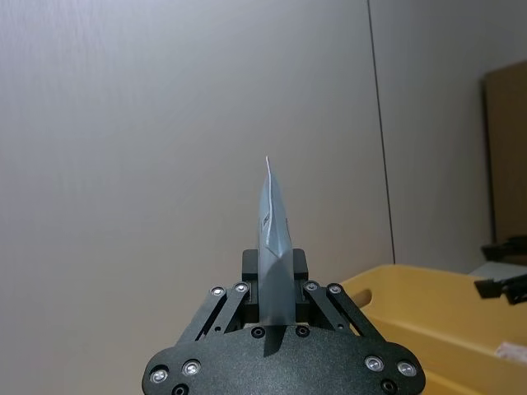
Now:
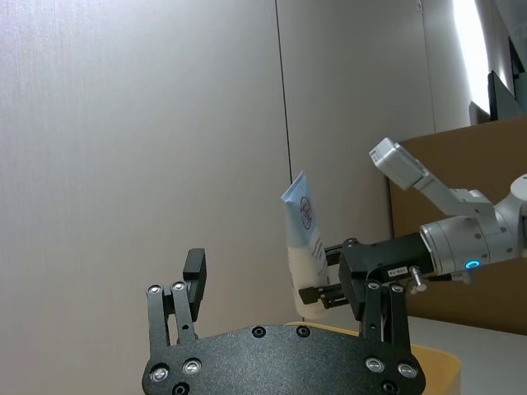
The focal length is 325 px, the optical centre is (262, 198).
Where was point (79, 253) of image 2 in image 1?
[187, 194]
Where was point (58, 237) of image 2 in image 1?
[168, 178]
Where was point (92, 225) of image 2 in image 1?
[196, 166]
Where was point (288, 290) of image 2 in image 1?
[379, 234]
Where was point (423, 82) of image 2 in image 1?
out of view
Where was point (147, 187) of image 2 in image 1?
[242, 128]
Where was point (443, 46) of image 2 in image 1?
out of view
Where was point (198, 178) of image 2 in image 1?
[289, 119]
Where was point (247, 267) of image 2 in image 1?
[339, 209]
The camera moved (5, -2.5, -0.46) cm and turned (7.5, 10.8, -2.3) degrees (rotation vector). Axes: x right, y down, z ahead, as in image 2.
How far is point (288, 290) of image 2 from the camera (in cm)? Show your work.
Match in image 1: (379, 234)
Lens distortion: small
With the camera's turn undone = (379, 234) rotated by (-7.5, -10.8, 2.3) degrees = (313, 279)
Shift in x = 313 − 288 = 25 px
Pixels from centre = 313 − 262 = 51 px
Depth = (focal length × move right − pixels from centre × move ahead) / shift = (325 × 5 − 51 × (-0.46)) / 25 = (1625 − (-23.46)) / 25 = 1648.46 / 25 = 65.9 cm
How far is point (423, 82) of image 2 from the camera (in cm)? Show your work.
Match in image 1: out of view, so can't triangulate
Depth by eye ≈ 126.7 cm
